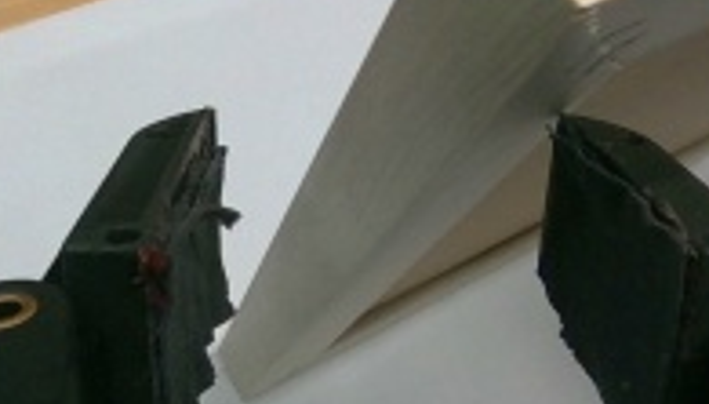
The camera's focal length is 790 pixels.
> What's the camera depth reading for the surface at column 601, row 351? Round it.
About 9 cm
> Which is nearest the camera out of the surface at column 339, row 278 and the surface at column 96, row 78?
The surface at column 339, row 278
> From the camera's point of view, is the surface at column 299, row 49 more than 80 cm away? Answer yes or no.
No
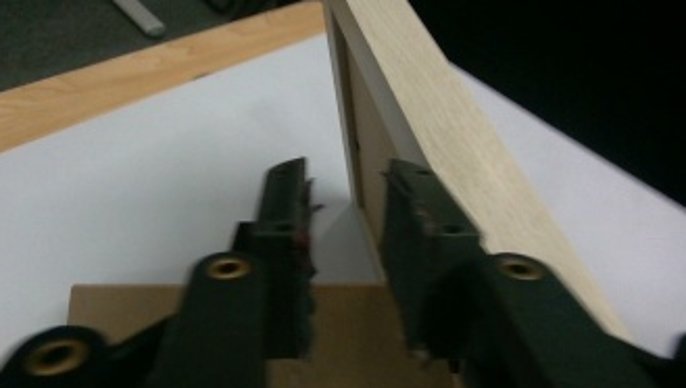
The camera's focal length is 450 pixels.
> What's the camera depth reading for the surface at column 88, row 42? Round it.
About 135 cm
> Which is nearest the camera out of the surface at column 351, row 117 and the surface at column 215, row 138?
The surface at column 351, row 117
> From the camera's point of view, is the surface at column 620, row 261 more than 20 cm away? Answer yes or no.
Yes
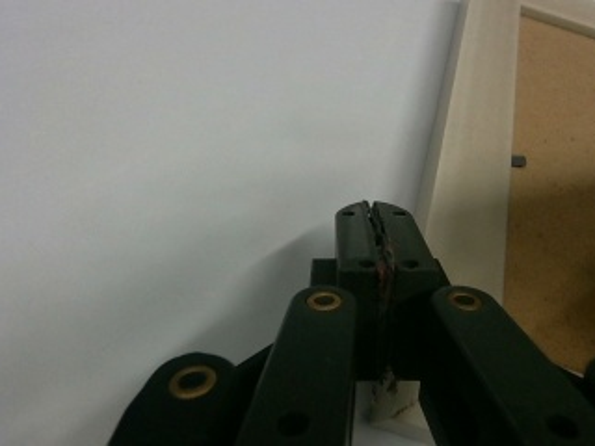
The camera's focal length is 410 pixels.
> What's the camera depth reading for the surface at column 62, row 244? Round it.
About 12 cm
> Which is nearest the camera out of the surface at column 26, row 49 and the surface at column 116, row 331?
The surface at column 116, row 331
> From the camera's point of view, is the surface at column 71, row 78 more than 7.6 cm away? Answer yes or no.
Yes
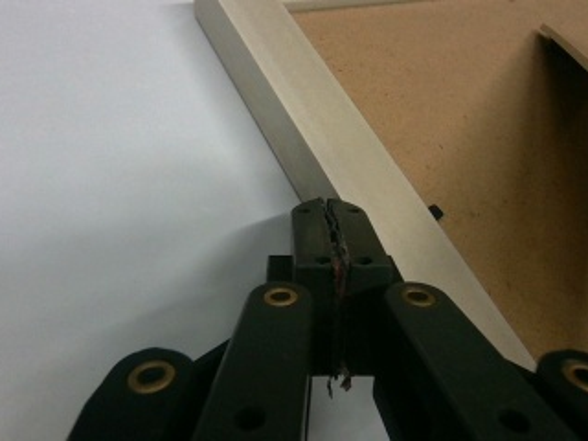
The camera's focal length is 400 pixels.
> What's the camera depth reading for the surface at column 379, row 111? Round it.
About 16 cm
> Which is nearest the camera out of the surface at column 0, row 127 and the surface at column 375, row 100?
The surface at column 0, row 127
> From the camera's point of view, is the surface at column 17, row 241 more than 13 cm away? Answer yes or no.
No
